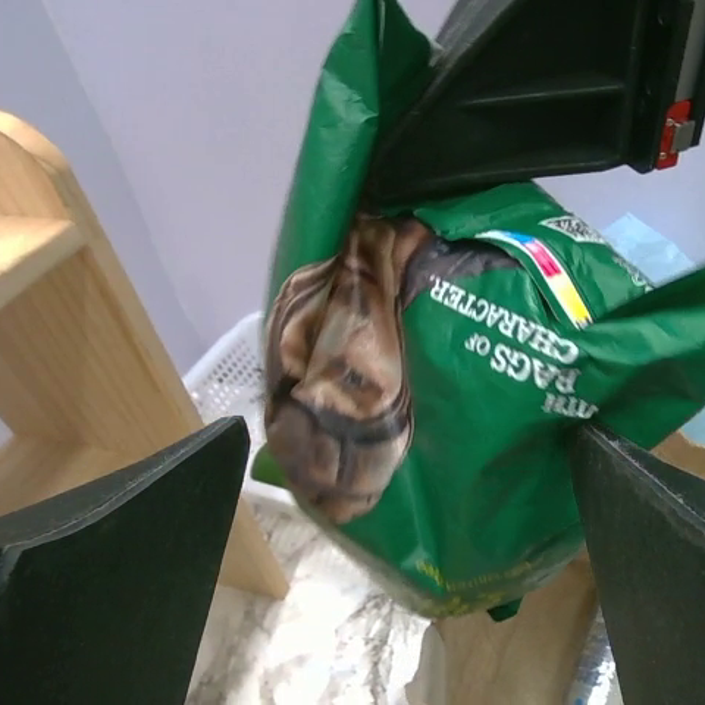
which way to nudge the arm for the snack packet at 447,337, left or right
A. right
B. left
A

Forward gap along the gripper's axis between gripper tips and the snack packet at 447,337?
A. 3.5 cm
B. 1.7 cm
B

